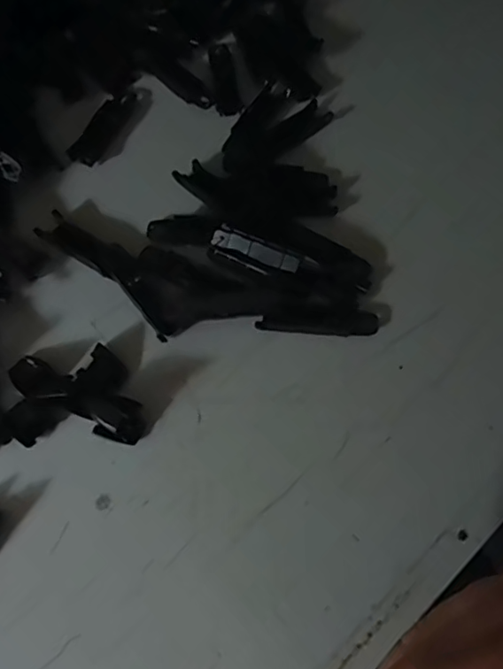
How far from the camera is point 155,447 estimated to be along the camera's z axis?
29.7cm

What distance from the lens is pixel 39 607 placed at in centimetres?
26.9

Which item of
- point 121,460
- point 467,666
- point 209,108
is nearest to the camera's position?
point 467,666

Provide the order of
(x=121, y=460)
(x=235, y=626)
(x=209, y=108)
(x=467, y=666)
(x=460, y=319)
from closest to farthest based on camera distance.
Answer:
(x=467, y=666)
(x=235, y=626)
(x=121, y=460)
(x=460, y=319)
(x=209, y=108)

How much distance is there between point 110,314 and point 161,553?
12.9cm

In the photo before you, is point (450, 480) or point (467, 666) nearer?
point (467, 666)

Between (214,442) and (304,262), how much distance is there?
10.6 centimetres

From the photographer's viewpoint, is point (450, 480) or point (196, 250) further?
point (196, 250)

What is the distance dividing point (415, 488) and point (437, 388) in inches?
2.18

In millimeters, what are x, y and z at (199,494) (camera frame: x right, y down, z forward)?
(-25, 78, 288)

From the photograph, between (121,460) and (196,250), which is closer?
(121,460)

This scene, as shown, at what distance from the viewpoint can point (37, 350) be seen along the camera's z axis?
31.8cm

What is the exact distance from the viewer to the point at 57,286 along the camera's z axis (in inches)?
13.18

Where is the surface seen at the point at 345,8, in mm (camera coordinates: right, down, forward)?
(72, -250, 442)

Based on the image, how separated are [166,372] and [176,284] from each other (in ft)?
0.17

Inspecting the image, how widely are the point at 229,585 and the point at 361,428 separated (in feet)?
0.32

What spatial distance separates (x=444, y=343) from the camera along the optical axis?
1.041 ft

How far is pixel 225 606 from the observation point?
0.883 feet

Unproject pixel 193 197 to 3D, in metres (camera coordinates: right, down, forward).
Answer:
(-0.035, -0.083, 0.352)

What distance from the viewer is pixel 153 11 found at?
0.41m

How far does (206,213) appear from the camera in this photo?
1.121 feet

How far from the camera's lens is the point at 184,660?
260 millimetres

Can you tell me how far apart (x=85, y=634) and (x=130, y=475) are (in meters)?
0.07
